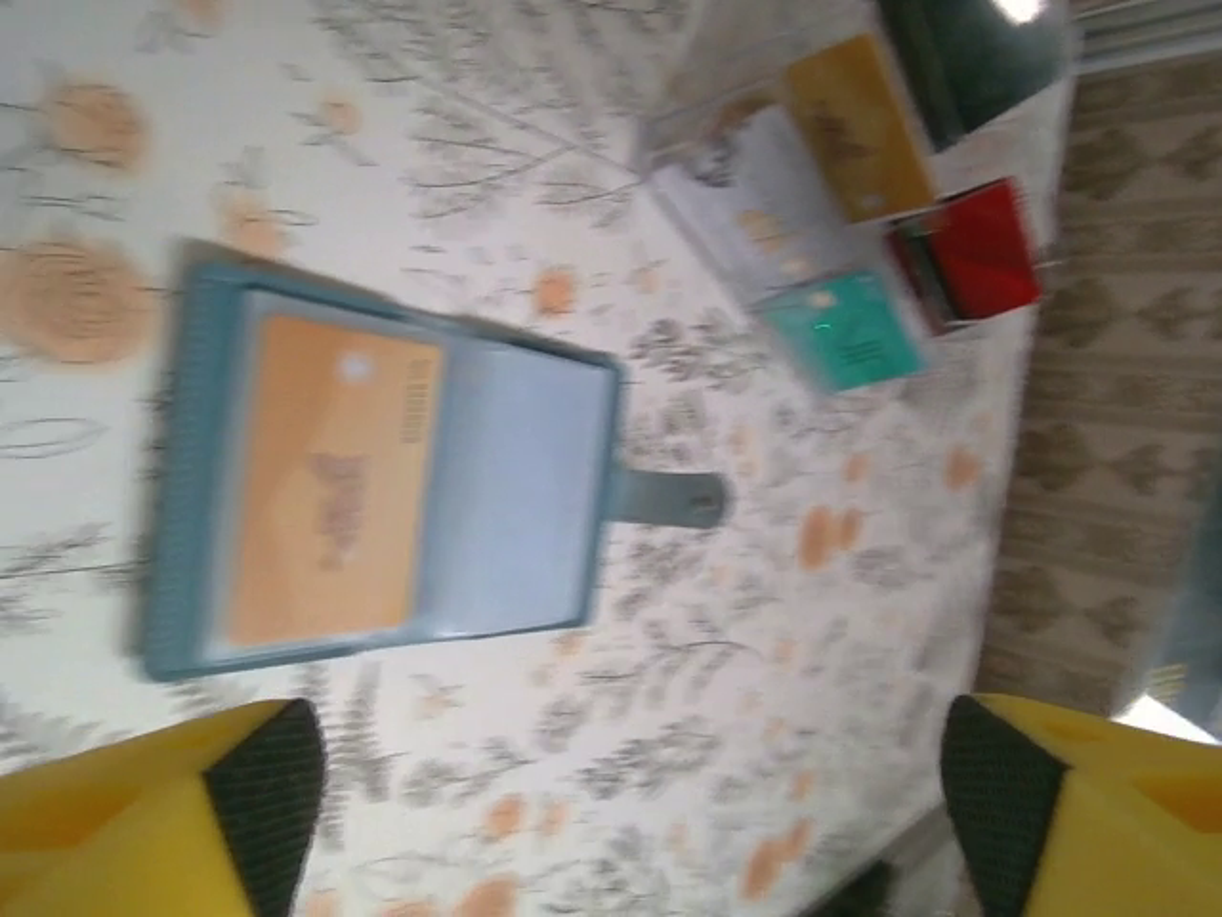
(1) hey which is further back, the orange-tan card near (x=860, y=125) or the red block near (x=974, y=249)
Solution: The red block
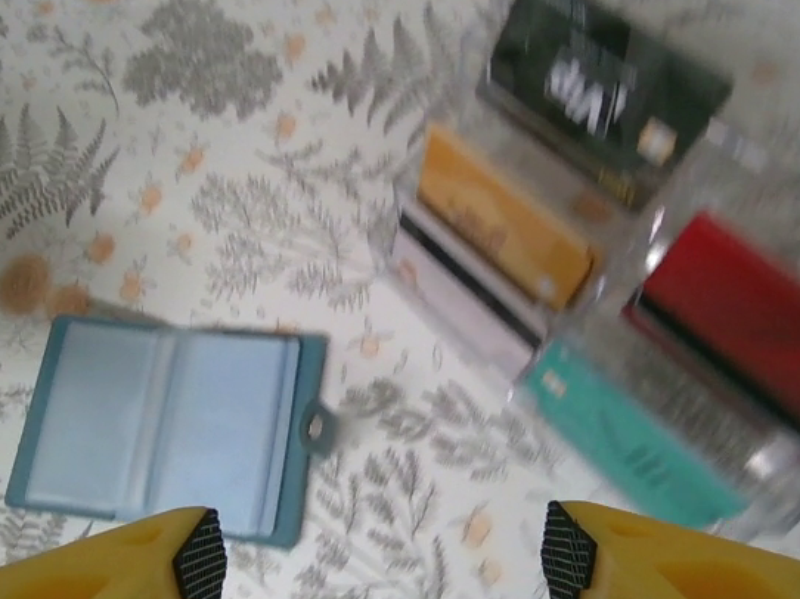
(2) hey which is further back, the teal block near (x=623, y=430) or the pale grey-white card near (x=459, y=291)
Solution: The pale grey-white card
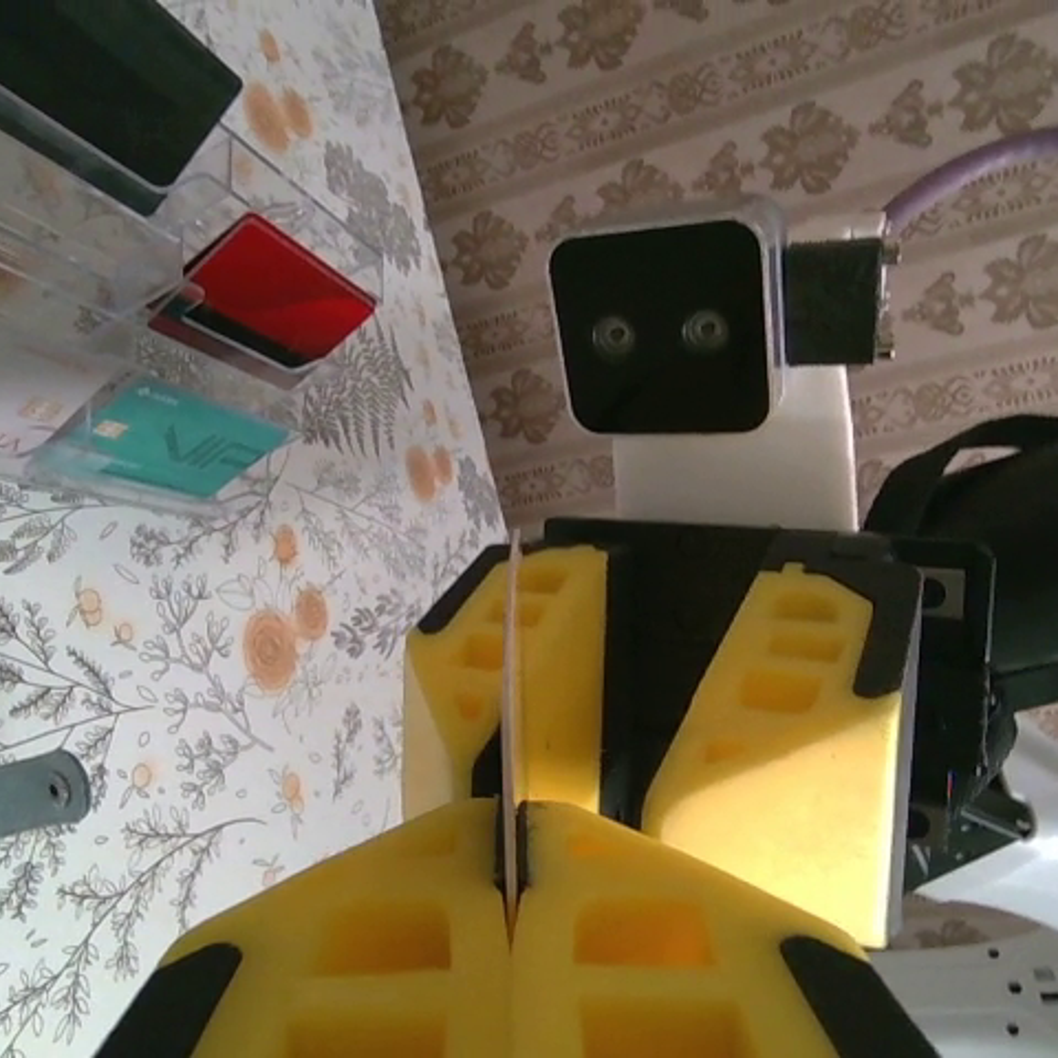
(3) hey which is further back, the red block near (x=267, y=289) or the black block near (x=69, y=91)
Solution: The red block
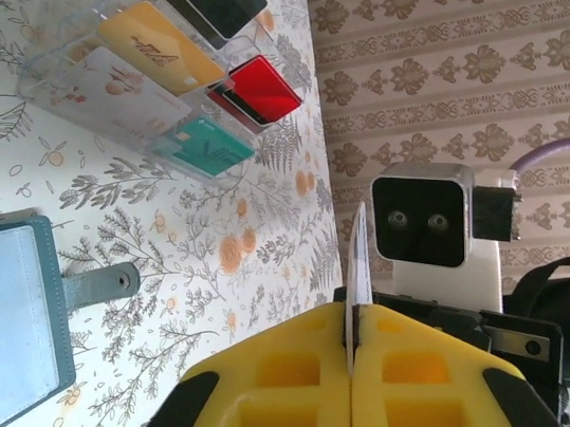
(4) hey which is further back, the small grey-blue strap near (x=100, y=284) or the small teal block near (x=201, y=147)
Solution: The small teal block
